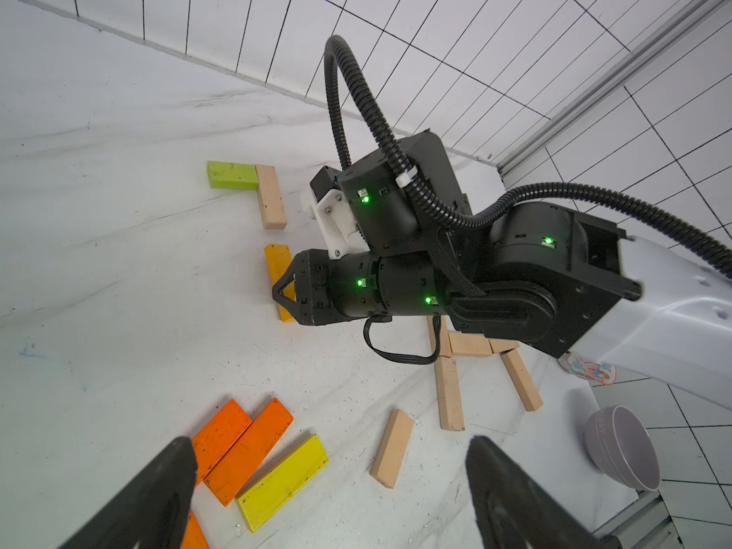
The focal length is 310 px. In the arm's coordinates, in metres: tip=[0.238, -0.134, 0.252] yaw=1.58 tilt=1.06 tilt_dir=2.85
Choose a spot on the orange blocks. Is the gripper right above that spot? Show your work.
Orange blocks: pixel (250, 447)
Spot straight below the gripper: (200, 457)
Offset right in the image ≈ 0.042 m
Offset up in the image ≈ 0.008 m
Image right, in the arm's axes = (cos(yaw), sin(yaw)) = (cos(1.58), sin(1.58)) = (-0.009, 1.000)
Image up, in the arm's axes = (-sin(yaw), cos(yaw)) = (-1.000, -0.009)
Move = offset right × image right + offset up × image up = 0.042 × (-0.009, 1.000) + 0.008 × (-1.000, -0.009) = (-0.008, 0.042) m
Goal = tip + move = (0.238, -0.134) + (-0.008, 0.042) = (0.230, -0.092) m
Length of the move = √((-0.008)² + 0.042²) = 0.043 m
Lined up (within 0.02 m)? 0.043 ≥ 0.02, so no
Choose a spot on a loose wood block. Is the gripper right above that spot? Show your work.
Loose wood block: pixel (392, 447)
Spot straight below the gripper: (200, 457)
Offset right in the image ≈ 0.205 m
Offset up in the image ≈ 0.010 m
Image right, in the arm's axes = (cos(yaw), sin(yaw)) = (cos(1.58), sin(1.58)) = (-0.009, 1.000)
Image up, in the arm's axes = (-sin(yaw), cos(yaw)) = (-1.000, -0.009)
Move = offset right × image right + offset up × image up = 0.205 × (-0.009, 1.000) + 0.010 × (-1.000, -0.009) = (-0.012, 0.205) m
Goal = tip + move = (0.238, -0.134) + (-0.012, 0.205) = (0.226, 0.071) m
Length of the move = √((-0.012)² + 0.205²) = 0.205 m
Lined up (within 0.02 m)? 0.205 ≥ 0.02, so no
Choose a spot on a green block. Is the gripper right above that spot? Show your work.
Green block: pixel (232, 174)
Spot straight below the gripper: (200, 457)
Offset right in the image ≈ -0.019 m (measured in the arm's xy plane; from this camera angle, the point appears right of the landing spot)
Offset up in the image ≈ 0.295 m
Image right, in the arm's axes = (cos(yaw), sin(yaw)) = (cos(1.58), sin(1.58)) = (-0.009, 1.000)
Image up, in the arm's axes = (-sin(yaw), cos(yaw)) = (-1.000, -0.009)
Move = offset right × image right + offset up × image up = -0.019 × (-0.009, 1.000) + 0.295 × (-1.000, -0.009) = (-0.295, -0.022) m
Goal = tip + move = (0.238, -0.134) + (-0.295, -0.022) = (-0.057, -0.156) m
Length of the move = √((-0.295)² + (-0.022)²) = 0.296 m
Lined up (within 0.02 m)? 0.296 ≥ 0.02, so no
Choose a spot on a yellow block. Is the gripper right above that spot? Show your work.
Yellow block: pixel (280, 479)
Spot straight below the gripper: (200, 457)
Offset right in the image ≈ 0.074 m
Offset up in the image ≈ -0.017 m
Image right, in the arm's axes = (cos(yaw), sin(yaw)) = (cos(1.58), sin(1.58)) = (-0.009, 1.000)
Image up, in the arm's axes = (-sin(yaw), cos(yaw)) = (-1.000, -0.009)
Move = offset right × image right + offset up × image up = 0.074 × (-0.009, 1.000) + (-0.017) × (-1.000, -0.009) = (0.016, 0.074) m
Goal = tip + move = (0.238, -0.134) + (0.016, 0.074) = (0.254, -0.060) m
Length of the move = √(0.016² + 0.074²) = 0.076 m
Lined up (within 0.02 m)? 0.076 ≥ 0.02, so no
